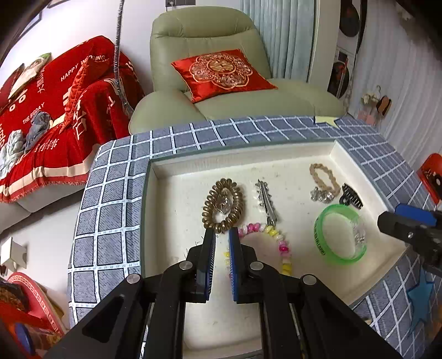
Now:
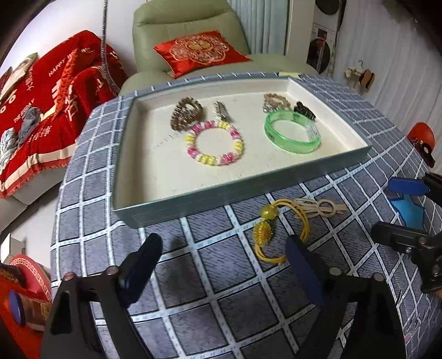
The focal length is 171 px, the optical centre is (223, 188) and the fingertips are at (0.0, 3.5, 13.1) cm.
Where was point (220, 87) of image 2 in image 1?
[260, 151]
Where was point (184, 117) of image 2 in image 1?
[222, 214]
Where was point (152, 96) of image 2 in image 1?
[175, 161]
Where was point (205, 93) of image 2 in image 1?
[240, 158]
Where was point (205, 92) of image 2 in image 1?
[241, 156]
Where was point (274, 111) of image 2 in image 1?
[325, 205]
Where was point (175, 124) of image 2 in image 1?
[208, 221]
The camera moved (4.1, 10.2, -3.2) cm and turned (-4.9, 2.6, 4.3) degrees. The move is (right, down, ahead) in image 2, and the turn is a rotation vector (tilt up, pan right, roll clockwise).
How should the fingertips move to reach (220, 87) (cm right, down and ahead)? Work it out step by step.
In image 1: (260, 151)
Lens distortion: too large to triangulate
Estimated depth ≈ 25.2 cm
Right of the camera ≈ -0.4 cm
Down from the camera ≈ -17.2 cm
From the fingertips = (right, down, depth) - fingertips = (-0.4, -17.2, 25.2) - (0.0, 3.5, 13.1) = (-0.4, -20.7, 12.1) cm
Between the fingers? no
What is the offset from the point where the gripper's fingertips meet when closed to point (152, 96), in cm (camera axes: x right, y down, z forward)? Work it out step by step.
In image 1: (175, 161)
Lens distortion: too large to triangulate
Estimated depth ≈ 22.8 cm
Right of the camera ≈ -11.2 cm
Down from the camera ≈ -14.8 cm
From the fingertips = (right, down, depth) - fingertips = (-11.2, -14.8, 22.8) - (0.0, 3.5, 13.1) = (-11.2, -18.3, 9.7) cm
Between the fingers? no
